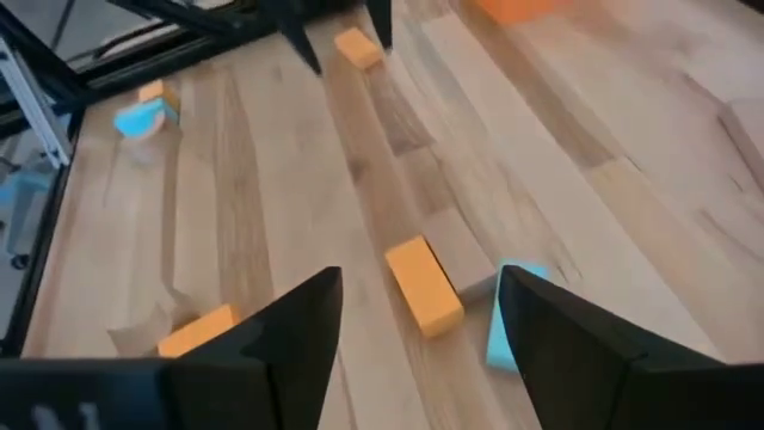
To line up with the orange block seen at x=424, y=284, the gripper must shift right.
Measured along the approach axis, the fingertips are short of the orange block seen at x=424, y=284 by 126 millimeters.
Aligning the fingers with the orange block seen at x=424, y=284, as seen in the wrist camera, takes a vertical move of 74 millimeters down.
